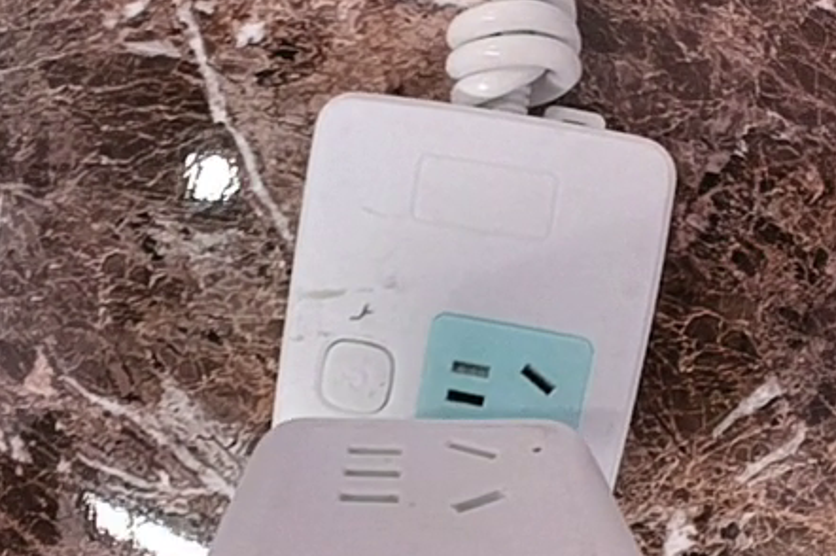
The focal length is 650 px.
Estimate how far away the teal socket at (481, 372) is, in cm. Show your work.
Real size ≈ 3.5 cm
Opposite edges: (423, 362), (586, 390)
Apparent size = √((586 − 423)² + (390 − 362)²) = 165 px
Depth = focal length × real size ÷ apparent size = 650 × 3.5 ÷ 165 = 13.8 cm
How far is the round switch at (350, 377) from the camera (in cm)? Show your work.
Real size ≈ 1.5 cm
Opposite edges: (322, 377), (392, 377)
Apparent size = 392 − 322 = 70 px
Depth = focal length × real size ÷ apparent size = 650 × 1.5 ÷ 70 = 13.9 cm
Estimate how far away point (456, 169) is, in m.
0.13
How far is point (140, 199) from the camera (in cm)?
17.3
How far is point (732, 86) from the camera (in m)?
0.15
